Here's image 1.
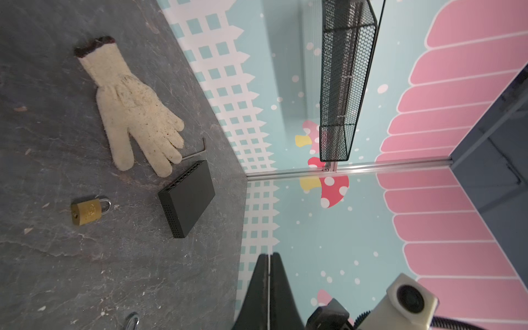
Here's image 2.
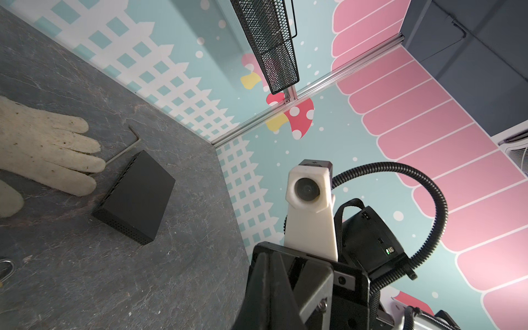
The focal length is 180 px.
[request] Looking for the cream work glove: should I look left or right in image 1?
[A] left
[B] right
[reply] A
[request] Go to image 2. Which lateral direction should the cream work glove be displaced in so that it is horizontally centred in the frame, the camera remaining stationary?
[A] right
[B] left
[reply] A
